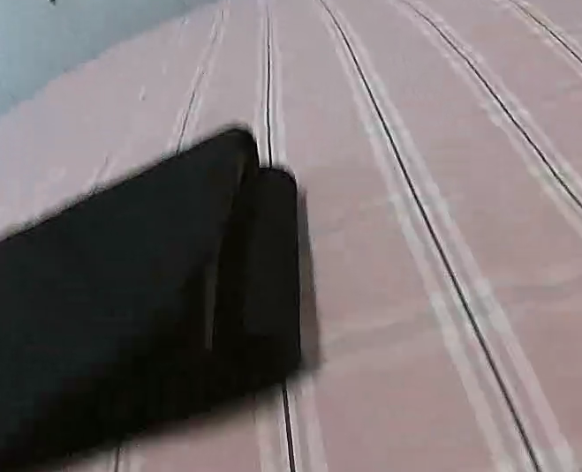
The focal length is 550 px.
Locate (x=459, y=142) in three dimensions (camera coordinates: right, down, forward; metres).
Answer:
(0.104, -0.062, 0.330)

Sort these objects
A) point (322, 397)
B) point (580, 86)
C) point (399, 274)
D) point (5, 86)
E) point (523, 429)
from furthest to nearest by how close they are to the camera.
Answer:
point (5, 86) → point (580, 86) → point (399, 274) → point (322, 397) → point (523, 429)

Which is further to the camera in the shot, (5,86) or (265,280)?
(5,86)

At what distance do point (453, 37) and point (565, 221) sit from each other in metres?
0.29

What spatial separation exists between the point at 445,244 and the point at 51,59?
210.1 centimetres

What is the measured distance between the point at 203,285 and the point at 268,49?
49.9cm

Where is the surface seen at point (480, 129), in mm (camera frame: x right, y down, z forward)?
(121, -73, 336)

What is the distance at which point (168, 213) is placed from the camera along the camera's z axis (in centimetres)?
26.8

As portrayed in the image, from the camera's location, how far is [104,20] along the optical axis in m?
1.90

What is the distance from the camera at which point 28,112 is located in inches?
41.97

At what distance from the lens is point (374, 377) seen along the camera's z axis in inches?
8.38

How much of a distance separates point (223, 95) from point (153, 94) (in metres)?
0.17

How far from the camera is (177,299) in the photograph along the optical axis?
0.690 feet

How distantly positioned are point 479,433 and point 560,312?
0.218 ft

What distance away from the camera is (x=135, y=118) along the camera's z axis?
0.63m

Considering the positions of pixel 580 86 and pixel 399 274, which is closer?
pixel 399 274

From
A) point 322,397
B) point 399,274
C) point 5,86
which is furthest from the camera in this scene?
point 5,86

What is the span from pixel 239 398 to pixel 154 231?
92 mm

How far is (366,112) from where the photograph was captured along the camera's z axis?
15.93 inches

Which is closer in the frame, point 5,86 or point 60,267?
point 60,267

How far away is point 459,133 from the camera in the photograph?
0.34 meters

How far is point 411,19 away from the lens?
560 millimetres

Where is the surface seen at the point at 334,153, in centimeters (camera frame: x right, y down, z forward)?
(2.9, -5.7, 37.0)
